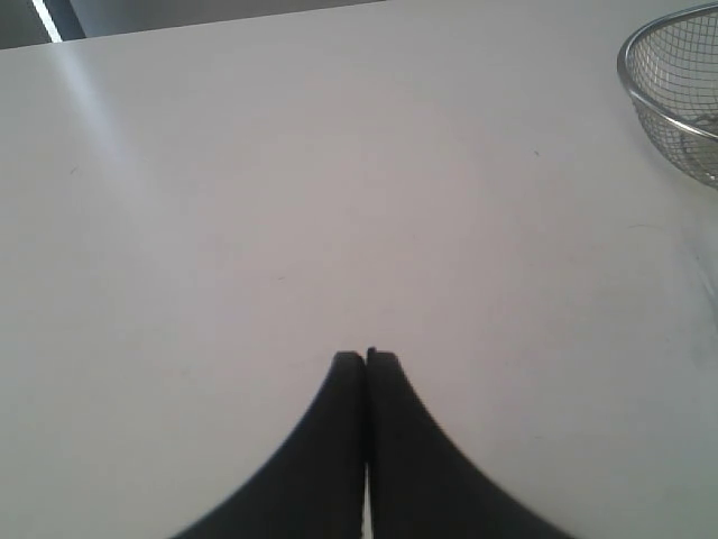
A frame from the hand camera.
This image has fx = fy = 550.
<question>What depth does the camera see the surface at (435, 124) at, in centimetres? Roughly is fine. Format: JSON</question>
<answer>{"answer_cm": 44}</answer>
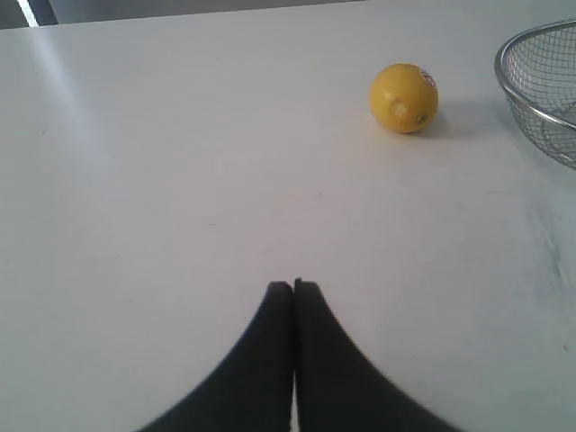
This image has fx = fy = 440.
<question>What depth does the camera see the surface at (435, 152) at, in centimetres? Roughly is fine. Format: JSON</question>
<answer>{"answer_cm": 38}</answer>
